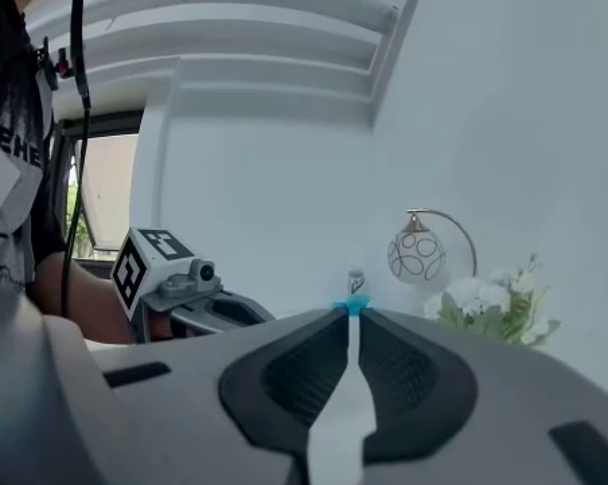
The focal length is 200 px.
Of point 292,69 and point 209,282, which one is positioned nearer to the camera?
point 209,282

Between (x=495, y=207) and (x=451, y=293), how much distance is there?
9.88 inches

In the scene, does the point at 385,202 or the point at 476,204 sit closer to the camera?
the point at 476,204

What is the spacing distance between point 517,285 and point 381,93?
903 mm

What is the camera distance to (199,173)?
2.548ft

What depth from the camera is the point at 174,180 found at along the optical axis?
76.7cm

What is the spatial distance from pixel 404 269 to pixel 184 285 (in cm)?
37.6

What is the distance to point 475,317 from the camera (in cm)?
19.3

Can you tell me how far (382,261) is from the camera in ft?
2.547

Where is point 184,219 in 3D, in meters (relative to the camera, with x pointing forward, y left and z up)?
(0.787, 0.479, 0.079)

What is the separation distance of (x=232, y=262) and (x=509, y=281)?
843 millimetres

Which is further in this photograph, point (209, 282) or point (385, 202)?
point (385, 202)

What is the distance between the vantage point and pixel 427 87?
42.7 centimetres

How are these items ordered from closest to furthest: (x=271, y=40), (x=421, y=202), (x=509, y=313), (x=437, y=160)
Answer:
(x=509, y=313)
(x=437, y=160)
(x=421, y=202)
(x=271, y=40)

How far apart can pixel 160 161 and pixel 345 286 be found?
0.939 m

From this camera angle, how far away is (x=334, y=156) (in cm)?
83.3

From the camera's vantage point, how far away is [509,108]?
0.694 feet

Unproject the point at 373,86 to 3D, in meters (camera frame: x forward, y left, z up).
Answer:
(0.770, -0.309, 0.756)

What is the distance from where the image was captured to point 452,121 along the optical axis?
0.364m

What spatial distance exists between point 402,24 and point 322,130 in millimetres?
576

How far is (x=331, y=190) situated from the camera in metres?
0.846

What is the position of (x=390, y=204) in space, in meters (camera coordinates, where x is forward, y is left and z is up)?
(0.700, -0.321, 0.137)

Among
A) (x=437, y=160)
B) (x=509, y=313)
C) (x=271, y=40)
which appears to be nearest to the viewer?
(x=509, y=313)
